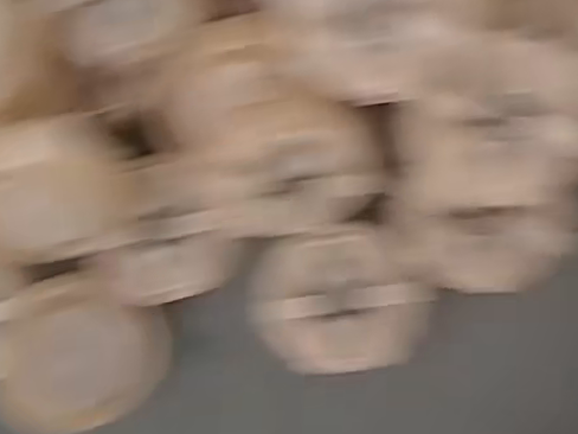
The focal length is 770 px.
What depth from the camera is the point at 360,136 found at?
0.286 m

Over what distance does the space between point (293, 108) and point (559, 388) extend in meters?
0.181

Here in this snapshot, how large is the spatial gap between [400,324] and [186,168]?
106 mm

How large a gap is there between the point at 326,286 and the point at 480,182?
73mm

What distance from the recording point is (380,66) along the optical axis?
0.871ft

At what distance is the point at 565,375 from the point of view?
35.3 centimetres

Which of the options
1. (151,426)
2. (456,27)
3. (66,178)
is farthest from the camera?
(151,426)

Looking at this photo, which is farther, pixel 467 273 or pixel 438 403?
pixel 438 403

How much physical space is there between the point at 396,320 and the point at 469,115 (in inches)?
3.47

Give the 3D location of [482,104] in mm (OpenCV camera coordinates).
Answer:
(67, -39, 274)

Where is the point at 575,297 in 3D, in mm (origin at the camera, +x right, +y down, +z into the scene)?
(128, 36, 353)

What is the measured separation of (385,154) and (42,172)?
130 mm

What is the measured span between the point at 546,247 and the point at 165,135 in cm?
15.5

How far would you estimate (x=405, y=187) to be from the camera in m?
0.305

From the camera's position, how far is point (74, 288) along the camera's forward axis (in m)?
0.312

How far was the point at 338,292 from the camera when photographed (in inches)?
12.35

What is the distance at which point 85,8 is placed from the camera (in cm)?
28.3

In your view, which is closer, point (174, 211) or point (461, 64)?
point (461, 64)

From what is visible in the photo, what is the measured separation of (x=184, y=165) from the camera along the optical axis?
1.000ft

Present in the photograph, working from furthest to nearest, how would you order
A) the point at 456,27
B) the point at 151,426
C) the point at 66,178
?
the point at 151,426 → the point at 66,178 → the point at 456,27

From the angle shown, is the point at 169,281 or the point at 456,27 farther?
the point at 169,281

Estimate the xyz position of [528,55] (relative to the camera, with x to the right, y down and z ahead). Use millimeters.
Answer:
(83, -56, 273)

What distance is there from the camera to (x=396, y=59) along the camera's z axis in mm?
265
